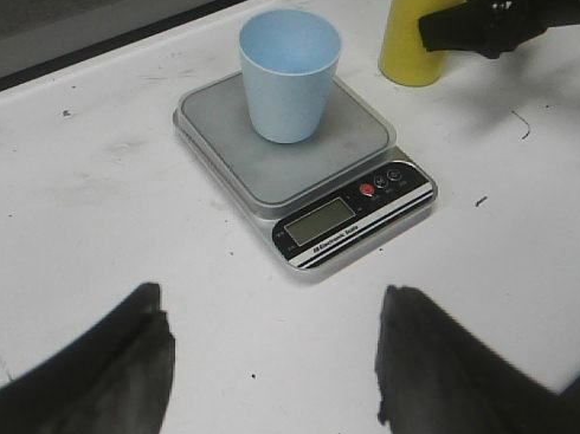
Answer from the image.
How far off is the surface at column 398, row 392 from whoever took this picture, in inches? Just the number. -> 4.3
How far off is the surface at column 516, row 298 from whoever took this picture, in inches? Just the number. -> 17.1
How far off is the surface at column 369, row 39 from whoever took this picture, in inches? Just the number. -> 24.2
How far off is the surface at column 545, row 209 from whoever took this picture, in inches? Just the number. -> 19.2
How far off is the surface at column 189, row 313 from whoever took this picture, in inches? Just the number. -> 16.3
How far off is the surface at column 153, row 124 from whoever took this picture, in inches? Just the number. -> 20.6
